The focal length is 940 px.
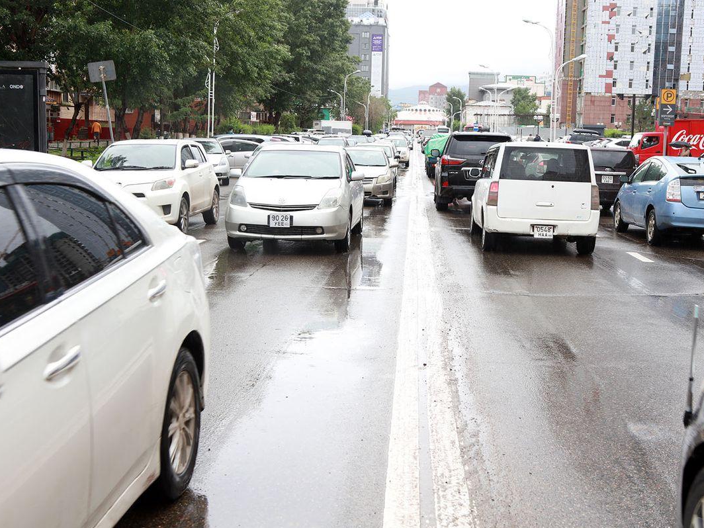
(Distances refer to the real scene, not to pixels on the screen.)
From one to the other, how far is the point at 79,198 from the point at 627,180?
18398mm

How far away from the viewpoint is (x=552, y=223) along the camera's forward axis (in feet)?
46.9

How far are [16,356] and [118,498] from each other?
100 centimetres

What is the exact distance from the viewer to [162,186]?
16020mm

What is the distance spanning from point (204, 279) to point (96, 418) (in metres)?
1.89

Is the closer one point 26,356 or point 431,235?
point 26,356

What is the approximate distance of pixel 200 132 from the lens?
214 feet

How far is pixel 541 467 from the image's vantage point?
16.3 ft

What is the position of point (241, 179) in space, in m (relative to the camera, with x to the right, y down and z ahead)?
(-1.66, -1.28, 14.37)

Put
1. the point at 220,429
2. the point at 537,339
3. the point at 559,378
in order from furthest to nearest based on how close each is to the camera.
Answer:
the point at 537,339, the point at 559,378, the point at 220,429

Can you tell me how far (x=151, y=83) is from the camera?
1322 inches

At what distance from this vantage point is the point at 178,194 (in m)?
16.4

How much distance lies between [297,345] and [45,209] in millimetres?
4624

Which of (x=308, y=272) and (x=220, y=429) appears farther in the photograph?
(x=308, y=272)

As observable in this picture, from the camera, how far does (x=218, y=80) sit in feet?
169

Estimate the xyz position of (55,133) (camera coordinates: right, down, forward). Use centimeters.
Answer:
(-1596, -704, 5173)

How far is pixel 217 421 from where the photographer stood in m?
5.72

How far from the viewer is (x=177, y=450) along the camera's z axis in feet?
14.2

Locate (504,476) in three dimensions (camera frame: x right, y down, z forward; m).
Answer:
(0.79, 1.10, 4.83)

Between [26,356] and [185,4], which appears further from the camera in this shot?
[185,4]

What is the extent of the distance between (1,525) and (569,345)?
6.16 m

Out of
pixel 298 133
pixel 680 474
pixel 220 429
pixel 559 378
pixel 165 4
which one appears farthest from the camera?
pixel 298 133

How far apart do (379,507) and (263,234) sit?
9.65 metres
